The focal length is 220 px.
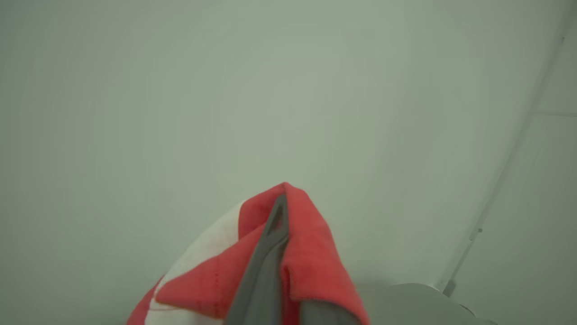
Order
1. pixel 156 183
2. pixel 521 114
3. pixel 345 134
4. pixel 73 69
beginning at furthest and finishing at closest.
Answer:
pixel 521 114, pixel 345 134, pixel 156 183, pixel 73 69

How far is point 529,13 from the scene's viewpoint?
0.52m

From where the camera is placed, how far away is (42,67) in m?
0.32

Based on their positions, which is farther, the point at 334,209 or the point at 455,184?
the point at 455,184

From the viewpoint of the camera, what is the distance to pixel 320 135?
49.6 centimetres

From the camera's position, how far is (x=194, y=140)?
433 millimetres

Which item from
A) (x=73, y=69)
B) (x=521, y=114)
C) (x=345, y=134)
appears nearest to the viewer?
(x=73, y=69)

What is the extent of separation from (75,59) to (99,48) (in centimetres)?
3.9

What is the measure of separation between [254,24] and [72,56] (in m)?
0.29

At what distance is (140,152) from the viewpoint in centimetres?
40.9

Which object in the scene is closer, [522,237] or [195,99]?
[195,99]

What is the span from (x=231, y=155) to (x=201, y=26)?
0.749ft

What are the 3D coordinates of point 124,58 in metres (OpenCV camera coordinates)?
(-0.265, -0.194, 0.350)

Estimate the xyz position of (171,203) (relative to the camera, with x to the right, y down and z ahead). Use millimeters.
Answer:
(-244, 50, 463)

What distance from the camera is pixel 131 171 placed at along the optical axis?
1.359 ft

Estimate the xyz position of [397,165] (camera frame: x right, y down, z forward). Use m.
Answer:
(0.277, -0.034, 0.568)

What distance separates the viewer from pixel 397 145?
54.7cm

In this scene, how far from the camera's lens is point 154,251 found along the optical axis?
19.14 inches

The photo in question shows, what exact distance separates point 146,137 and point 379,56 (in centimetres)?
49.1

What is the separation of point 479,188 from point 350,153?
21.26 inches

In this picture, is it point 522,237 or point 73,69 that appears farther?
point 522,237

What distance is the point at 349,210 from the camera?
0.58 m

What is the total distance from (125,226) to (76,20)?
35.7cm
